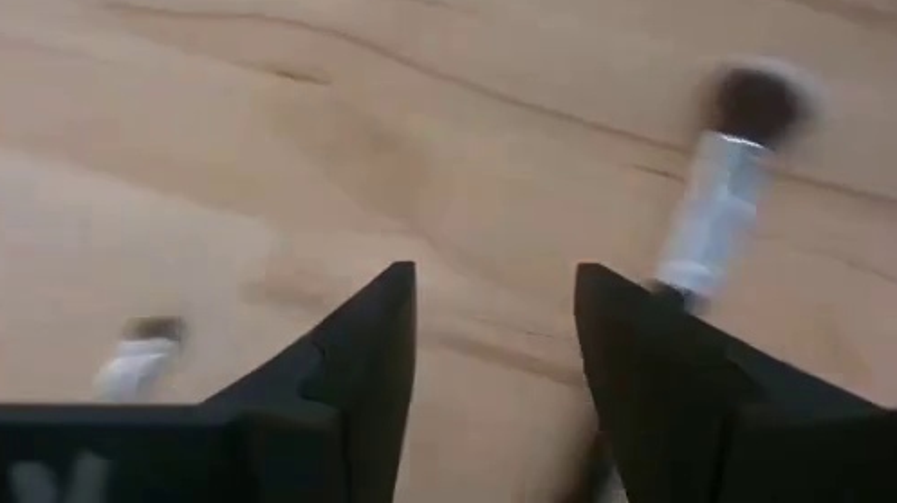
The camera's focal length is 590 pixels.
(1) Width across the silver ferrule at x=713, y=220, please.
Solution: 1.9 centimeters.
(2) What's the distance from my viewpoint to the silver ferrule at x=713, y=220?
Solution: 16.4 centimeters.
